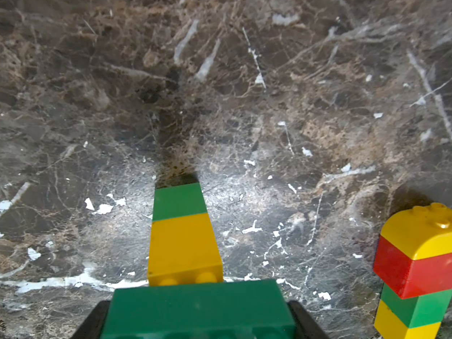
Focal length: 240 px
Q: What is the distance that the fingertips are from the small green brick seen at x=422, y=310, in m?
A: 0.228 m.
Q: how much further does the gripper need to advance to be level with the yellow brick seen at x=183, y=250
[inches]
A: 0.9 in.
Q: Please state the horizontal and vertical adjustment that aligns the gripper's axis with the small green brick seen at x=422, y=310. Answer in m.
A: Right by 0.192 m / down by 0.099 m.
